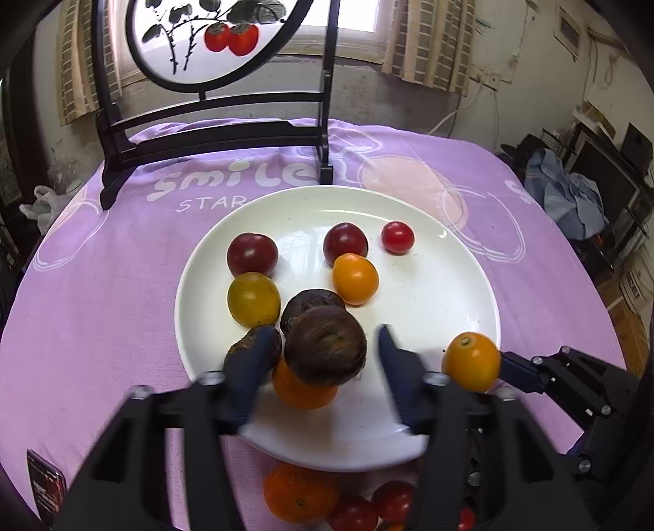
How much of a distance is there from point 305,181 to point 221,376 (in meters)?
0.278

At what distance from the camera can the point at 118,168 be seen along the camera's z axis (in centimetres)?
28.4

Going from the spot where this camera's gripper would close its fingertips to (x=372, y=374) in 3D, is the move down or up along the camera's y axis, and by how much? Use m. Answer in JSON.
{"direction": "down", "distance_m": 0.039}

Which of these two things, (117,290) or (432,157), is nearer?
(117,290)

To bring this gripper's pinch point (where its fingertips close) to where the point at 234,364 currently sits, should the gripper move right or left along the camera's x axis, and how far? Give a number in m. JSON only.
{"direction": "left", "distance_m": 0.034}

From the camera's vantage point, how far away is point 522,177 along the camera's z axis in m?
0.766

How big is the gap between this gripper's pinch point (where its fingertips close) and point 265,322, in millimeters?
47

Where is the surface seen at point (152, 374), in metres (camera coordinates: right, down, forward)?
(-0.131, 0.081, 0.148)

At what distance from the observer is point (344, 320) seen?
0.111 metres

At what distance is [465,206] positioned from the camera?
11.98 inches

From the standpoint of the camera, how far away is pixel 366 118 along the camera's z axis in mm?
872

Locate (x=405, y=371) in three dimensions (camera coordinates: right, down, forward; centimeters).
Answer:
(2.9, 3.6, 7.9)

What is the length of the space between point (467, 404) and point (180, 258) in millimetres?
247

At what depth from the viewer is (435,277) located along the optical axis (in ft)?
0.733

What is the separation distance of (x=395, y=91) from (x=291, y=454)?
1079 mm

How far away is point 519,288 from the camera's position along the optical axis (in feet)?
0.746

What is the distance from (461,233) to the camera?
10.76 inches

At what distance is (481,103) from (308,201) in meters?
1.110

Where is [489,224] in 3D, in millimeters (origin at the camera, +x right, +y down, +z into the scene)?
(231, -62, 289)

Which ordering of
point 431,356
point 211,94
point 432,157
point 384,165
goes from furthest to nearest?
point 211,94
point 432,157
point 384,165
point 431,356

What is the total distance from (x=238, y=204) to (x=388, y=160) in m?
0.236

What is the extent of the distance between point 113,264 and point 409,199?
36.2cm

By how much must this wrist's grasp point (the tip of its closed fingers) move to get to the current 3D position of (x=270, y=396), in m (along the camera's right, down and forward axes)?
(-0.034, 0.047, 0.014)

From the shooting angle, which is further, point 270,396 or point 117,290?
point 117,290

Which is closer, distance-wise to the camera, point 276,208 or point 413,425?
point 413,425

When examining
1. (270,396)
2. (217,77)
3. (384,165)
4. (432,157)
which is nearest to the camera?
(270,396)

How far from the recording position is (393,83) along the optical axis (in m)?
0.746
